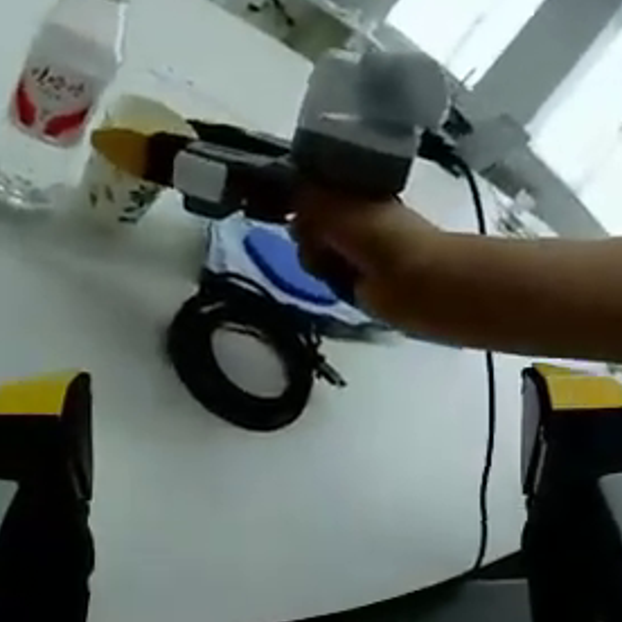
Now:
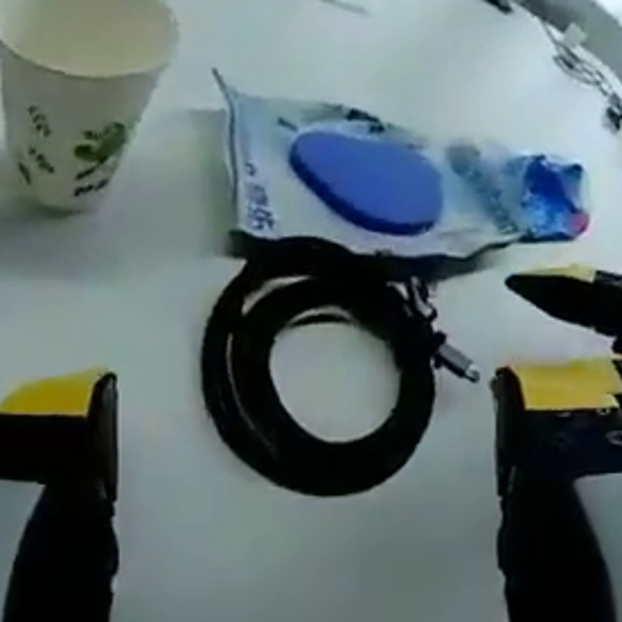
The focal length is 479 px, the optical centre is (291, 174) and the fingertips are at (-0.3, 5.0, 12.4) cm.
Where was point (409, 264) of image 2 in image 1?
[309, 316]
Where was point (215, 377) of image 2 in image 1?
[175, 342]
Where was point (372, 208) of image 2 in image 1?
[290, 279]
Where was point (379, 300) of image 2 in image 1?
[283, 333]
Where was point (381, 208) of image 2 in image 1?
[296, 281]
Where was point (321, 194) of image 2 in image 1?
[258, 263]
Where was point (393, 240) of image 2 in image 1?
[299, 300]
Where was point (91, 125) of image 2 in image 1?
[144, 181]
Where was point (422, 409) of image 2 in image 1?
[303, 395]
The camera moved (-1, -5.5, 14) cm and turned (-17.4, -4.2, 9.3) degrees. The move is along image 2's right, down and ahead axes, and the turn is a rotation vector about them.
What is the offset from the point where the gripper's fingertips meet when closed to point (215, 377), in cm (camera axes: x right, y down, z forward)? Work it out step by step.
In image 1: (175, 342)
Lens distortion: large, but it mostly cancels out here
Corrected for the turn = (175, 342) rotated by (17.4, 4.2, -9.3) degrees = (233, 202)
Disparity in y = 202 − 377 = -175 px
Pixels from centre = 202 − 174 = 28 px
Depth = (focal length × move down − pixels from centre × move ahead) / disparity = (479 × (-5.5) − 28 × 14) / (-175) = (-2634.5 − 392) / (-175) = -3026.5 / (-175) = 17.3 cm
Right of the camera ≈ -3.0 cm
Down from the camera ≈ 7.9 cm
Offset = (right, down, depth) − fingertips = (-3.0, 7.9, 17.3) − (-0.3, 5.0, 12.4) = (-2.7, 2.9, 4.9) cm
Between the fingers? no
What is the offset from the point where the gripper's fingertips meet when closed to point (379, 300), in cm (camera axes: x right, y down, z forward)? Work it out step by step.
In image 1: (283, 333)
Lens distortion: small
Corrected for the turn = (283, 333) rotated by (17.4, 4.2, -9.3) degrees = (331, 179)
Disparity in y = 179 − 300 = -121 px
Pixels from centre = 179 − 174 = 5 px
Depth = (focal length × move down − pixels from centre × move ahead) / disparity = (479 × (-5.5) − 5 × 14) / (-121) = (-2634.5 − 70) / (-121) = -2704.5 / (-121) = 22.4 cm
Right of the camera ≈ 4.3 cm
Down from the camera ≈ 6.1 cm
Offset = (right, down, depth) − fingertips = (4.3, 6.1, 22.4) − (-0.3, 5.0, 12.4) = (4.6, 1.1, 10.0) cm
Between the fingers? no
